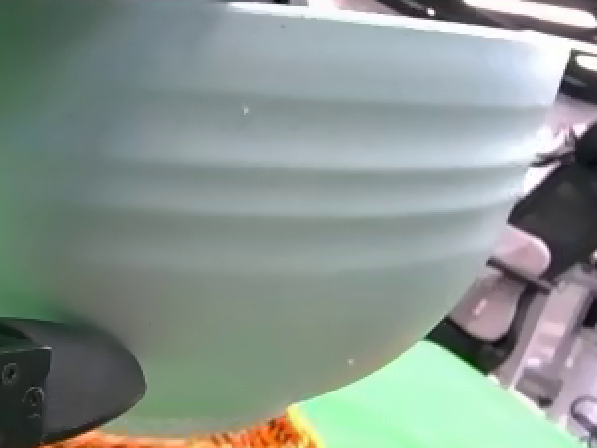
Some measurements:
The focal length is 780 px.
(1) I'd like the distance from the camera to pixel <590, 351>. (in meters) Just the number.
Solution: 2.595
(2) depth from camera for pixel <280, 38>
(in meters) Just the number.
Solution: 0.123
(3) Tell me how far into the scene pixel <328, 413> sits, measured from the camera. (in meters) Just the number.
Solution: 0.604
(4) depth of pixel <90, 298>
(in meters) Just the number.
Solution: 0.140
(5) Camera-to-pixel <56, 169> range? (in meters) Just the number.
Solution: 0.126
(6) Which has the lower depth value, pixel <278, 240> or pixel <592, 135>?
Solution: pixel <278, 240>
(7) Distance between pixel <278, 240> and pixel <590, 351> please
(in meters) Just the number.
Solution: 2.642
